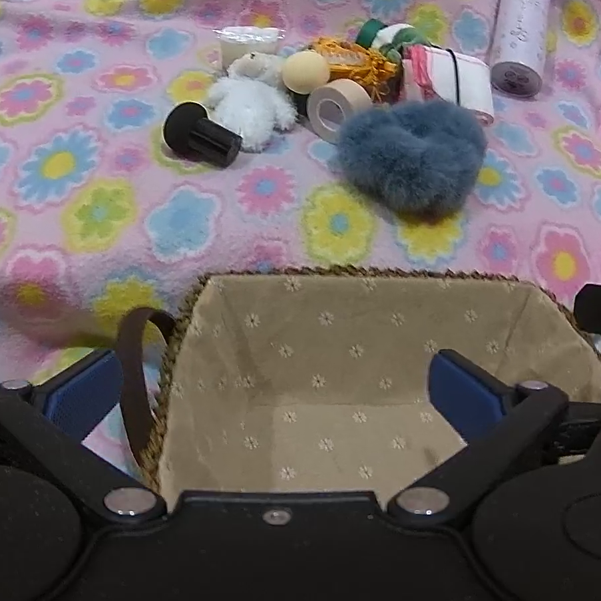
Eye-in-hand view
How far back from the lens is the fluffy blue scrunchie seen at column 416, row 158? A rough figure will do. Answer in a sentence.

The camera is separated from the fluffy blue scrunchie seen at column 416, row 158 by 12 inches.

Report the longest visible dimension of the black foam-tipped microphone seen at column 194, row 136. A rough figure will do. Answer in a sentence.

The length of the black foam-tipped microphone seen at column 194, row 136 is about 2 inches.

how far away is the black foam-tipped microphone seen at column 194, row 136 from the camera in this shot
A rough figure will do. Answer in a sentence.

The z-distance from the camera to the black foam-tipped microphone seen at column 194, row 136 is 13 inches.

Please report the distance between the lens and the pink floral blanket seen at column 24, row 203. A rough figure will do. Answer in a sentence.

From the lens, the pink floral blanket seen at column 24, row 203 is about 12 inches away.

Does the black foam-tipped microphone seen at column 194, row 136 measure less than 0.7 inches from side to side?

no

